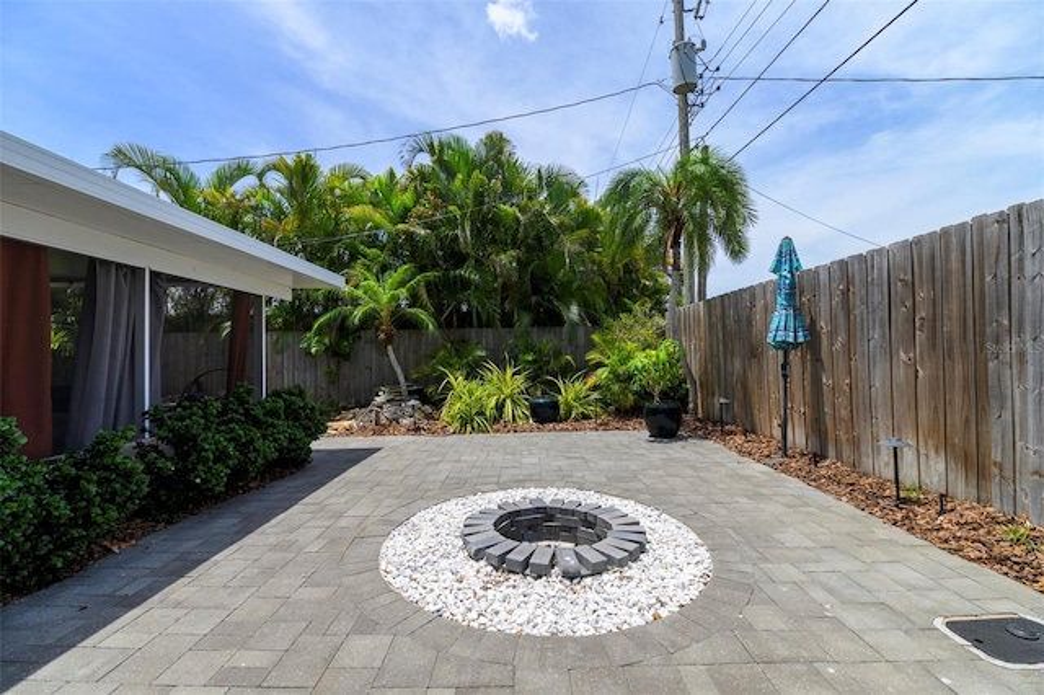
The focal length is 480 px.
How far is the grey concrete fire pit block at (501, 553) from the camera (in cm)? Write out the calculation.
Opposite edges: (511, 541), (492, 566)
Actual span: about 18.3 cm
Span in pixels = sqrt((511 - 492)^2 + (566 - 541)^2) = 31 px
Distance from the camera = focal length * actual span / span in pixels = 480 * 18.3 / 31 = 283.4 cm
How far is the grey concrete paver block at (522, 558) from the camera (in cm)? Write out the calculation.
Opposite edges: (526, 542), (512, 572)
Actual span: about 18.2 cm
Span in pixels = sqrt((526 - 512)^2 + (572 - 542)^2) = 33 px
Distance from the camera = focal length * actual span / span in pixels = 480 * 18.2 / 33 = 264.7 cm
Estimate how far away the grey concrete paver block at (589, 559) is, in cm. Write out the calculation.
Opposite edges: (575, 547), (606, 570)
Actual span: about 21.2 cm
Span in pixels = sqrt((606 - 575)^2 + (570 - 547)^2) = 39 px
Distance from the camera = focal length * actual span / span in pixels = 480 * 21.2 / 39 = 260.9 cm
